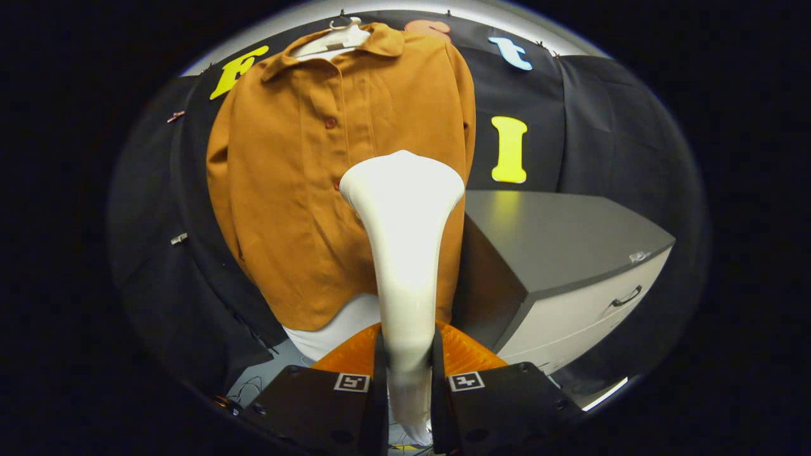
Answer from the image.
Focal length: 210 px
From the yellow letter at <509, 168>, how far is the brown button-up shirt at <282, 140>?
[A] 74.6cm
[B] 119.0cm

[A]

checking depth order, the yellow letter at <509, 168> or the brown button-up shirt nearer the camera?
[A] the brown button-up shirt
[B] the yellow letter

[A]

